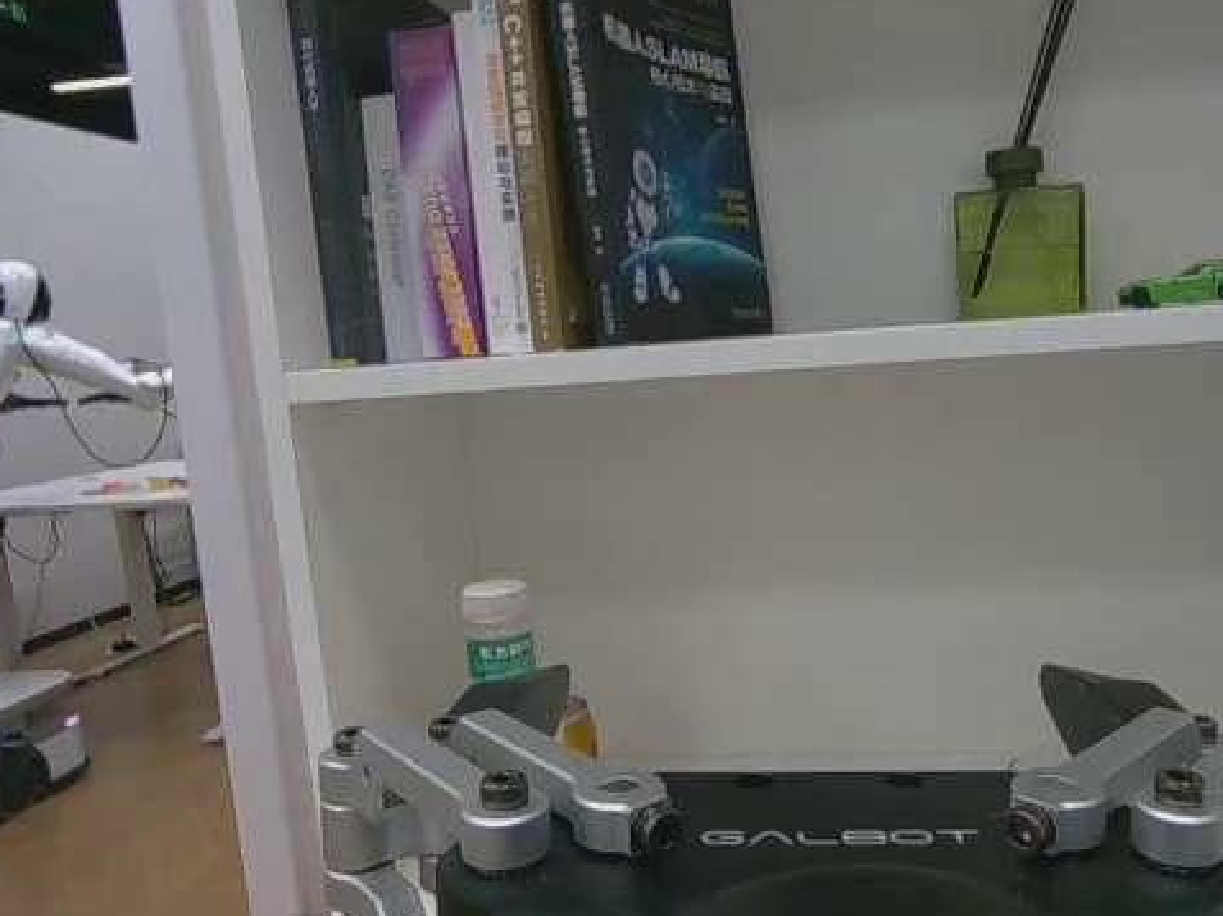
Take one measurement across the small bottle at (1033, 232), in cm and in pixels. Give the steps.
Actual size ≈ 8.5 cm
Endpoints: (957, 232), (1083, 232)
Size in the image = 1083 - 957 = 126 px
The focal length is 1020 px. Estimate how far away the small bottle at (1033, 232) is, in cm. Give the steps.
Distance from the camera = focal length × actual size / size in the image = 1020 × 8.5 / 126 = 68.8 cm
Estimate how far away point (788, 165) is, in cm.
75.6
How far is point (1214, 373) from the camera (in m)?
0.737
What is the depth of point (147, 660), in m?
3.873
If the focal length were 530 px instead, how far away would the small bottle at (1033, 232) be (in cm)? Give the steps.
Distance from the camera = focal length × actual size / size in the image = 530 × 8.5 / 126 = 35.8 cm
